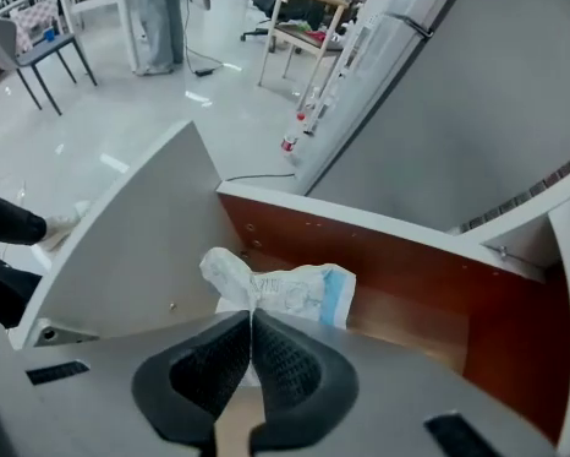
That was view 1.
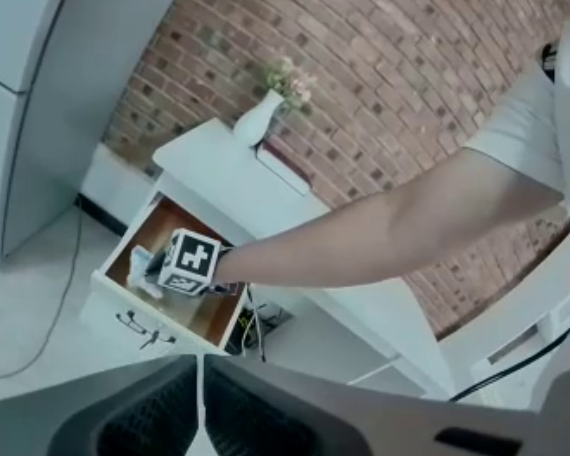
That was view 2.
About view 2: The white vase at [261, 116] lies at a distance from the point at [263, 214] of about 49.8 cm.
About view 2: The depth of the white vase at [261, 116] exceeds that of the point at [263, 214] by 30.6 cm.
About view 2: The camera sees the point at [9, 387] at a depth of 45.8 cm.
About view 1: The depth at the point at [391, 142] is 46.9 cm.
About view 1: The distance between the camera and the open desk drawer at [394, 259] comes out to 13.8 cm.
